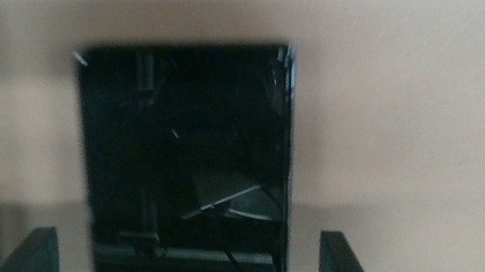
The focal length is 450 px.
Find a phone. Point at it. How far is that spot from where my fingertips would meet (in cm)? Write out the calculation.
Where the fingertips would meet: pixel (194, 241), depth ~ 16.4 cm
Phone: pixel (188, 122), depth ~ 14.9 cm
Forward = object depth - fingertip depth = 14.9 - 16.4 = -1.5 cm
Right of the fingertips ~ -0.1 cm
Down from the fingertips ~ -4.5 cm
Straight-line distance = sqrt(forward**2 + right**2 + down**2) = sqrt((-1.5)**2 + (-0.1)**2 + (-4.5)**2) = 4.7 cm
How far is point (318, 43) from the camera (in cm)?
15.3
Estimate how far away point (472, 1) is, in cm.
15.0
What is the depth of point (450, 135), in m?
0.161
